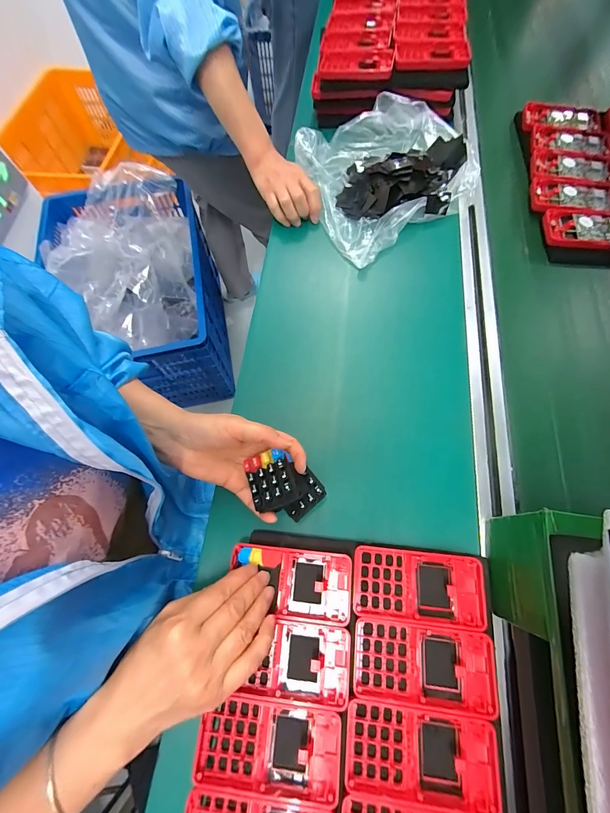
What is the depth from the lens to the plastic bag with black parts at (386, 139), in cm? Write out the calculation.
Edges: (325, 232), (469, 145)
True size parallel to the image plane ≈ 27.1 cm
Size in pixels = √((469 − 325)² + (232 − 145)²) = 168 px
Focal length ≈ 320 px
Distance from the camera = focal length × true size ÷ size in pixels = 320 × 27.1 ÷ 168 = 51.6 cm
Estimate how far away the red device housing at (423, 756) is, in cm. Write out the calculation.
Edges: (346, 744), (500, 772)
True size parallel to the image plane ≈ 13.0 cm
Size in pixels = √((500 − 346)² + (772 − 744)²) = 157 px
Distance from the camera = focal length × true size ÷ size in pixels = 320 × 13.0 ÷ 157 = 26.5 cm
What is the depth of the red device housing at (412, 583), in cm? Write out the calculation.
Edges: (353, 580), (486, 595)
True size parallel to the image plane ≈ 13.0 cm
Size in pixels = √((486 − 353)² + (595 − 580)²) = 134 px
Distance from the camera = focal length × true size ÷ size in pixels = 320 × 13.0 ÷ 134 = 31.0 cm
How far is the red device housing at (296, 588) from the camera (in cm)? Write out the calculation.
Edges: (231, 566), (352, 579)
True size parallel to the image plane ≈ 12.2 cm
Size in pixels = √((352 − 231)² + (579 − 566)²) = 122 px
Distance from the camera = focal length × true size ÷ size in pixels = 320 × 12.2 ÷ 122 = 32.0 cm
